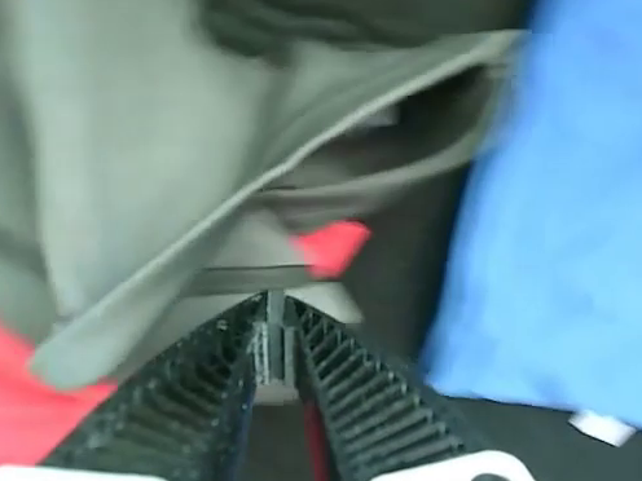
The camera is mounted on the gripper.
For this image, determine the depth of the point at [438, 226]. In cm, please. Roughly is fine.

22 cm

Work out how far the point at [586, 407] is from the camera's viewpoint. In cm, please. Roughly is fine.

22 cm

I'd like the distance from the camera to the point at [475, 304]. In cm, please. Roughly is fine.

21 cm

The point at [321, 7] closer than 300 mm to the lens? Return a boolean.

True

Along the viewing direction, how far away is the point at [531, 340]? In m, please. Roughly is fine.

0.21 m

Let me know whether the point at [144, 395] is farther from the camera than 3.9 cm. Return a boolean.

True

